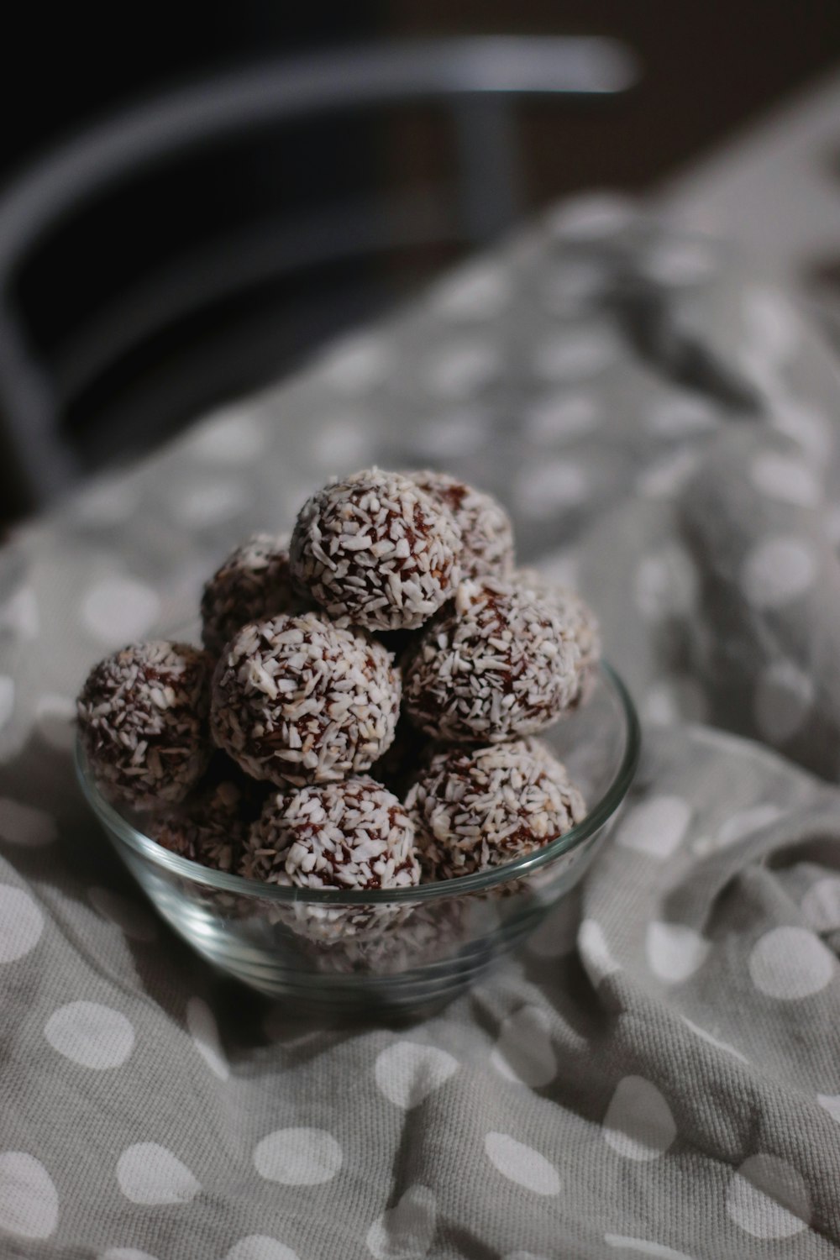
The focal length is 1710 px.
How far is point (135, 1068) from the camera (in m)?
0.321
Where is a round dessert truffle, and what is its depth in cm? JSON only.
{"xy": [304, 700], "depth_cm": 30.8}
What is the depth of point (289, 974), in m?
0.327
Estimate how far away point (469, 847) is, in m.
0.315
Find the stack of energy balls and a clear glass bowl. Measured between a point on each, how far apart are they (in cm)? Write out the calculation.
Stack of energy balls: at (354, 698), depth ≈ 31.1 cm
Clear glass bowl: at (387, 921), depth ≈ 30.9 cm
Difference in the image plane ≈ 4.1 cm
Depth difference = 31.1 - 30.9 = 0.2 cm
Total distance = √(difference in the image plane² + depth difference²) = √(4.1² + 0.2²) = 4.1 cm
